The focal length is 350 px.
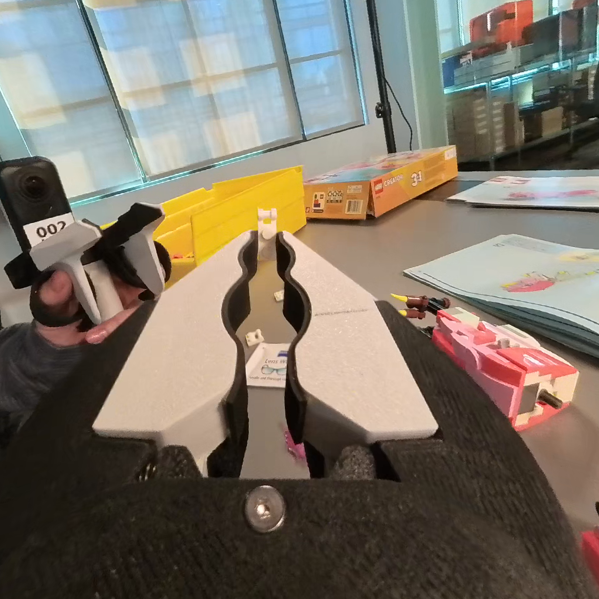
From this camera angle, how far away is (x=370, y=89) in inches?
132.80

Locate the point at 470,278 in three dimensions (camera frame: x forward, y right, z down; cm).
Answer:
(32.2, 14.7, -2.2)

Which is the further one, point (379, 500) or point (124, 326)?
point (124, 326)

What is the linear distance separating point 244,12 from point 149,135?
1.327 metres

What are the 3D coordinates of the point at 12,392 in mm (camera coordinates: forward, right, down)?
(286, -245, 77)

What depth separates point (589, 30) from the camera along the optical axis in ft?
12.026

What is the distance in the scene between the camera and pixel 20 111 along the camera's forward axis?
2.215 m

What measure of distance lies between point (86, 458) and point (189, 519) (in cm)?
2.3

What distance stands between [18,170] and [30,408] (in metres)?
0.199

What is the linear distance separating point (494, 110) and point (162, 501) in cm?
423.2

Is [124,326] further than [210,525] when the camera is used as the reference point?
Yes

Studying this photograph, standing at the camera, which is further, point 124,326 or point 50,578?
point 124,326

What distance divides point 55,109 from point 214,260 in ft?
10.378

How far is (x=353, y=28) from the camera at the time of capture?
3108mm

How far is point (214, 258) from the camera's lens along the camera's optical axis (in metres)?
0.111

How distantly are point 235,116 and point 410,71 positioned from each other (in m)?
1.618

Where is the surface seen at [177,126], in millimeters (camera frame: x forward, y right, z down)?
(2716, -1031, -1470)

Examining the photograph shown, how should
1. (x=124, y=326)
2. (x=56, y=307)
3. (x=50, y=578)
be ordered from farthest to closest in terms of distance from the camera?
(x=56, y=307) → (x=124, y=326) → (x=50, y=578)

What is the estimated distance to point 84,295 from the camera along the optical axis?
202mm

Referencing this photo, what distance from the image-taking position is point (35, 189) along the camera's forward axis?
0.852 ft

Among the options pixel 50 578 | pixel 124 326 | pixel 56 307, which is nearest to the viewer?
pixel 50 578

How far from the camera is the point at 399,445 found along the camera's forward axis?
0.067 m

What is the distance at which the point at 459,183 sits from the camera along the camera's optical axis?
0.643 m
